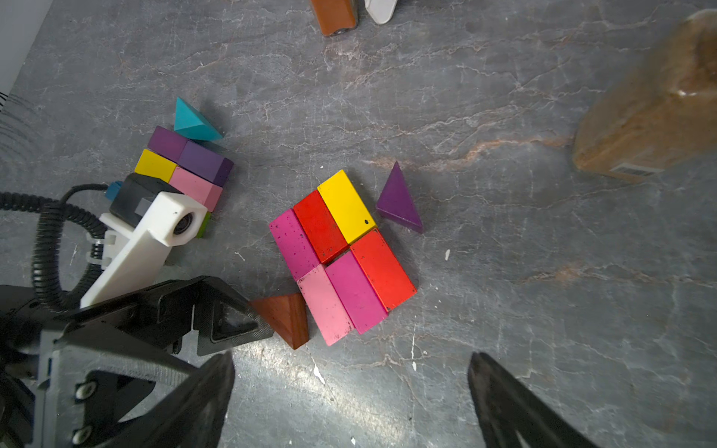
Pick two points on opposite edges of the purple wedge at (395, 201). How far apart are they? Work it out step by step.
Actual span ≈ 2.9 cm
Endpoints: (376, 209), (410, 196)
Apparent span = √((410 - 376)² + (209 - 196)²) = 36 px
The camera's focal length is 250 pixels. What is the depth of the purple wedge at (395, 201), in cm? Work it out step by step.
Distance = focal length × actual span / apparent span = 250 × 2.9 / 36 = 20.1 cm
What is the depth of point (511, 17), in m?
0.23
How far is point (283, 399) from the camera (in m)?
0.23
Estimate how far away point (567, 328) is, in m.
0.18
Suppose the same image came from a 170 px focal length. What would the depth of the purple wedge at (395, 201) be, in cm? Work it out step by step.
Distance = focal length × actual span / apparent span = 170 × 2.9 / 36 = 13.7 cm
